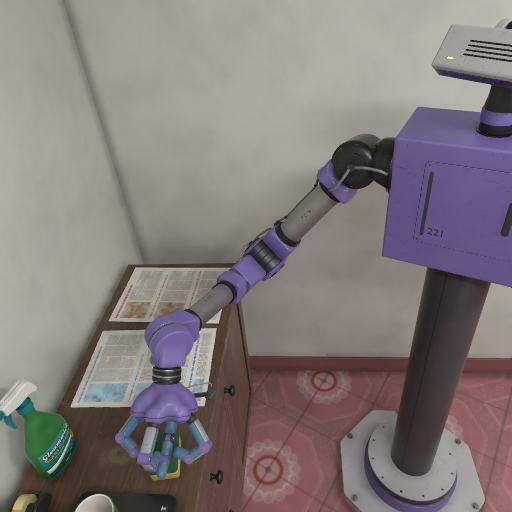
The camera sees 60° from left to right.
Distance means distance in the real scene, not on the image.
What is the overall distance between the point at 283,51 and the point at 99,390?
108.9 cm

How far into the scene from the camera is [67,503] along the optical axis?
96.2cm

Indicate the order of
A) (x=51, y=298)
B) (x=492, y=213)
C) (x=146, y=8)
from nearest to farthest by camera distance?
1. (x=492, y=213)
2. (x=51, y=298)
3. (x=146, y=8)

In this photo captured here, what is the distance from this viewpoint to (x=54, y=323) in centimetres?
117.5

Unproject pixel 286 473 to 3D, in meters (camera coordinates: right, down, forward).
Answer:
(0.123, 0.877, 1.769)

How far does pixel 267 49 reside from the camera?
1278 mm

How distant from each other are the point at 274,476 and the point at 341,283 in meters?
0.822

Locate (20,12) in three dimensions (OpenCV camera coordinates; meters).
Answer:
(-0.566, -0.585, 1.055)

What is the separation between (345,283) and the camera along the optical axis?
1.803 metres

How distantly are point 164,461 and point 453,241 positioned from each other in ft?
2.501

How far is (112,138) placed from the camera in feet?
4.887

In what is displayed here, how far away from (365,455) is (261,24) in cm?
155.3

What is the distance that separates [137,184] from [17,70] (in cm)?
59.7

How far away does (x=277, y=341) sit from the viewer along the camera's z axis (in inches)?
80.92

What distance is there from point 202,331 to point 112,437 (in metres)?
0.385

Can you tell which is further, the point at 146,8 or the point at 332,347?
the point at 332,347

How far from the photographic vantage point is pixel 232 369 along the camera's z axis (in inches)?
59.77

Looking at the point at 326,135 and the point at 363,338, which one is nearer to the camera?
the point at 326,135

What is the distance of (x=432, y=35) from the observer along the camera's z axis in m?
1.222

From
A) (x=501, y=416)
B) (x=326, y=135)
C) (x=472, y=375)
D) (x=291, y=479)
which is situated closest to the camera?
(x=326, y=135)

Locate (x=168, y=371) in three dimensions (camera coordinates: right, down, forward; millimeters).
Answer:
(-177, 234, 890)

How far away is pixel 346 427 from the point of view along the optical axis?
6.248 feet

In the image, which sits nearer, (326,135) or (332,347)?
(326,135)
